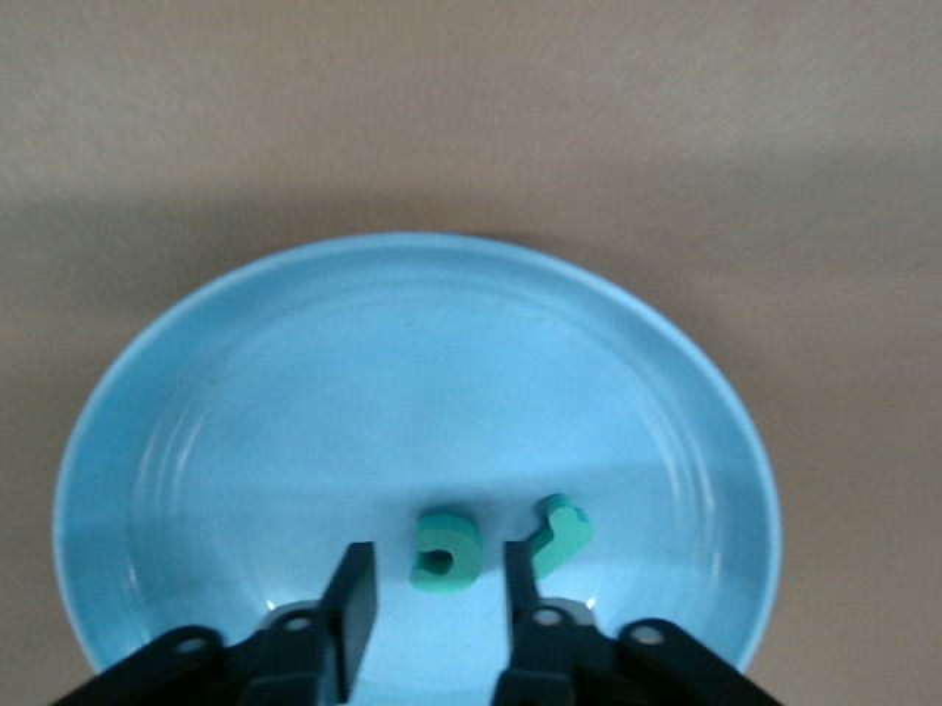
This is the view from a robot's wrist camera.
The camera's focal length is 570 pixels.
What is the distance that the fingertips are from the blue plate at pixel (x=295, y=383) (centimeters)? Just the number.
6.9
